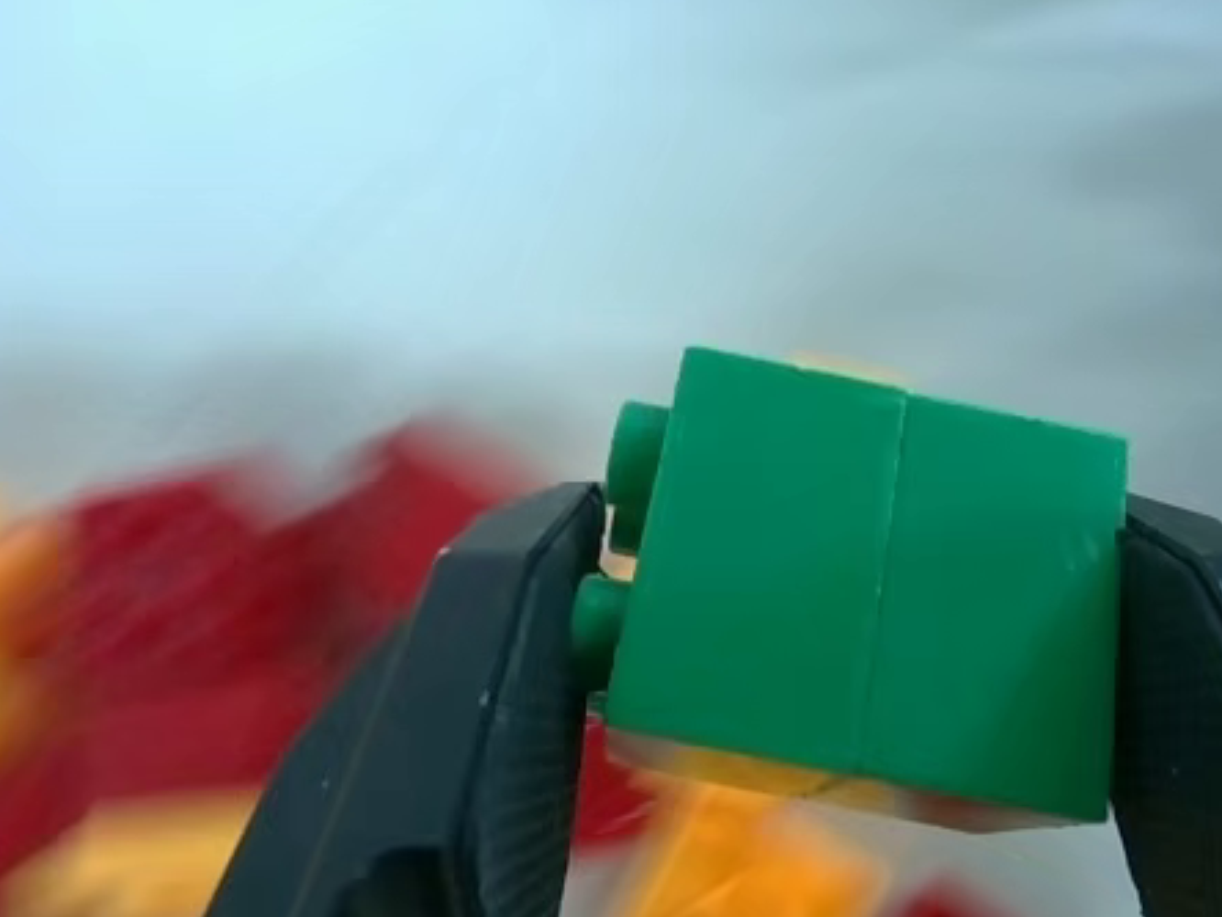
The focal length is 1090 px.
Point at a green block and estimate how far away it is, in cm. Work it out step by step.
Pixel: (876, 587)
Opposite edges: (622, 531), (1113, 631)
Span in the image = √((1113 - 622)² + (631 - 531)²) = 501 px
Actual span ≈ 4.2 cm
Depth = focal length × actual span / span in the image = 1090 × 4.2 / 501 = 9.1 cm
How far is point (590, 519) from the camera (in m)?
0.096
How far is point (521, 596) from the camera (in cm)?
7.7
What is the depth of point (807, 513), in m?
0.089
